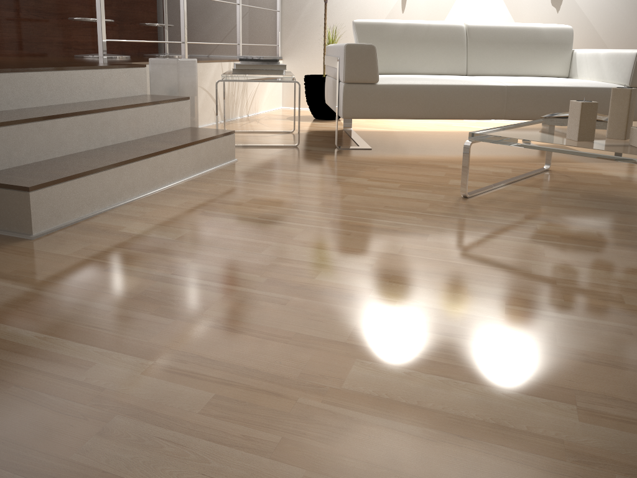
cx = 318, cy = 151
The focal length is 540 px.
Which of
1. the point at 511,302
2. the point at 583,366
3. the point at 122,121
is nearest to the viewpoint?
the point at 583,366

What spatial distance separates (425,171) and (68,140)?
1509 millimetres

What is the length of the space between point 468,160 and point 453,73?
5.16 feet

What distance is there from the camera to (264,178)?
2312mm

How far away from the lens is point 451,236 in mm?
1639

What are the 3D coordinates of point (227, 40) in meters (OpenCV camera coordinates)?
(-0.86, -1.05, 5.11)

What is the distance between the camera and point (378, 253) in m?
1.49

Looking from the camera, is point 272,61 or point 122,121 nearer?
point 122,121

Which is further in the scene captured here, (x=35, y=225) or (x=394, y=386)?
(x=35, y=225)

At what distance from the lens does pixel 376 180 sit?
91.3 inches

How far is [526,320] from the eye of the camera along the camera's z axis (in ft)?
3.72

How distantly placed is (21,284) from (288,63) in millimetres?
3870

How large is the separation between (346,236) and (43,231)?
886 millimetres

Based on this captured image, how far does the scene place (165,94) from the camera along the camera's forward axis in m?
2.95

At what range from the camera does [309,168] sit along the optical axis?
2.52 metres

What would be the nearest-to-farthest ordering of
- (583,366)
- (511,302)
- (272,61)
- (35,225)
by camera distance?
(583,366) → (511,302) → (35,225) → (272,61)

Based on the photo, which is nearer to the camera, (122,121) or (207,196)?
(207,196)

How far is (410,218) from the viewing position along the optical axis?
1814 mm

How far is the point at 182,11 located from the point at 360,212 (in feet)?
7.23

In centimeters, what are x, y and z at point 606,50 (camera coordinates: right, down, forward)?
(170, -60, 322)

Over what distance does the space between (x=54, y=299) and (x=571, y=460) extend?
1.02 meters

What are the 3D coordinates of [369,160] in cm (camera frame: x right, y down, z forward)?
(26, 4, 275)

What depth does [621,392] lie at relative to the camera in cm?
90
